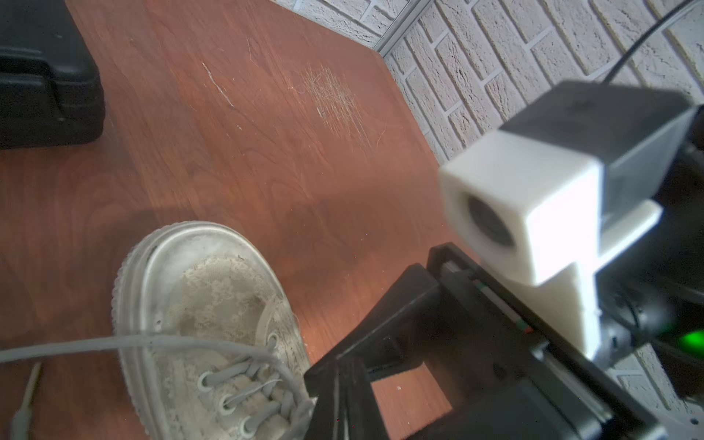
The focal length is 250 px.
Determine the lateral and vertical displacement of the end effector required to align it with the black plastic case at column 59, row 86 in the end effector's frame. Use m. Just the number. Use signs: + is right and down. -0.150, -0.092
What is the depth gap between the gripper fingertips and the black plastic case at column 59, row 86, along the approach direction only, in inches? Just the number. 3.3
